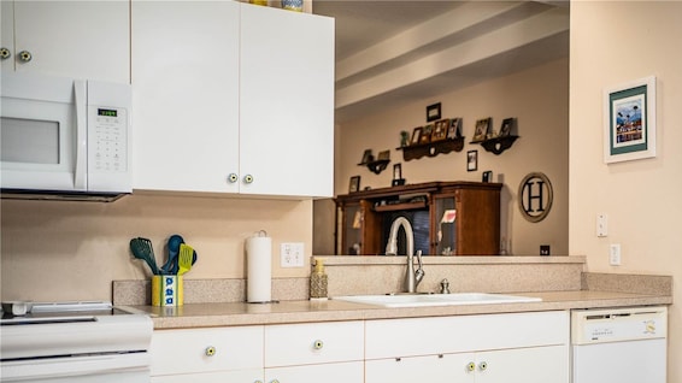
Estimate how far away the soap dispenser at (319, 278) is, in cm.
311.1
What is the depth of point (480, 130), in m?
6.688
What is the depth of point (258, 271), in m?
2.943
